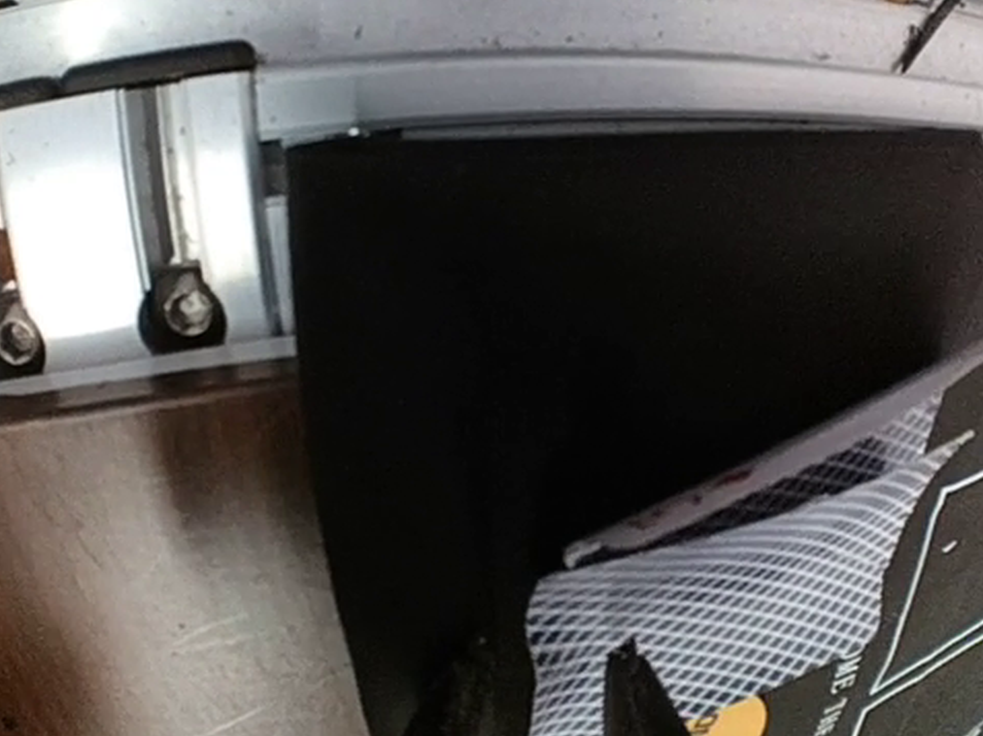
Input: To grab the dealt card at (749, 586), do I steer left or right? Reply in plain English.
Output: The side of the gripper that the dealt card at (749, 586) is on is the right.
